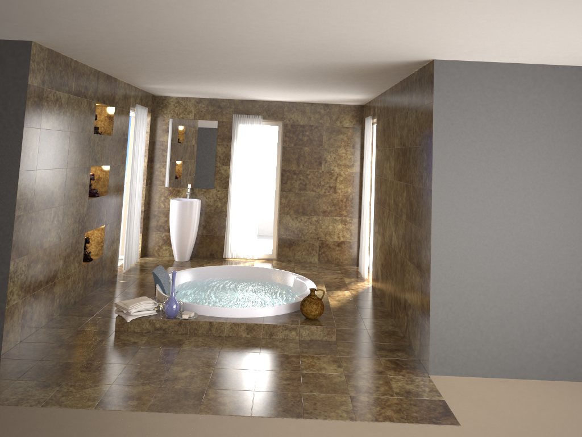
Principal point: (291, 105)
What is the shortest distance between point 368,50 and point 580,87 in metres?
1.82

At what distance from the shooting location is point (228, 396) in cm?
336

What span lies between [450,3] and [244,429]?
276 cm

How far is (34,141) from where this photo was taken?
4181 millimetres

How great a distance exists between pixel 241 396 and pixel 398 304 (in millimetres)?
2111

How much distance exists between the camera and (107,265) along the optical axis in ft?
19.9

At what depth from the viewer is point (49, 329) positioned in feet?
14.5

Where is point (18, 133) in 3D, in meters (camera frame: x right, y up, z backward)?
(-2.22, -0.23, -4.00)

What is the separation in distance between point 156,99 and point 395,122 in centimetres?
411

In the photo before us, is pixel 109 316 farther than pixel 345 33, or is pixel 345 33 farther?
pixel 109 316

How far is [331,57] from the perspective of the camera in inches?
165

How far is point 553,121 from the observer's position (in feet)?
13.2

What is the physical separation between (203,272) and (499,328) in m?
3.55

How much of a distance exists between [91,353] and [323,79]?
3.35 meters

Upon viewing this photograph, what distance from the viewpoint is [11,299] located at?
155 inches

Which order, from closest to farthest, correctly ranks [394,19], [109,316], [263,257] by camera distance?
1. [394,19]
2. [109,316]
3. [263,257]

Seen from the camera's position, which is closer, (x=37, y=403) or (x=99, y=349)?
(x=37, y=403)

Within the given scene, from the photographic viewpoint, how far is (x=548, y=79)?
4069 millimetres

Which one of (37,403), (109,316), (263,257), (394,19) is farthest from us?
(263,257)

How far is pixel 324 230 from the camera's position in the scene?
7.69 meters

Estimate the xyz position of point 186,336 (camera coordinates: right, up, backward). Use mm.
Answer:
(-941, -2066, -4406)

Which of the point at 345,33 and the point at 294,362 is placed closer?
the point at 345,33

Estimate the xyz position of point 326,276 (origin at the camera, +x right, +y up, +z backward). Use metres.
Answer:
(0.49, -2.37, -6.80)
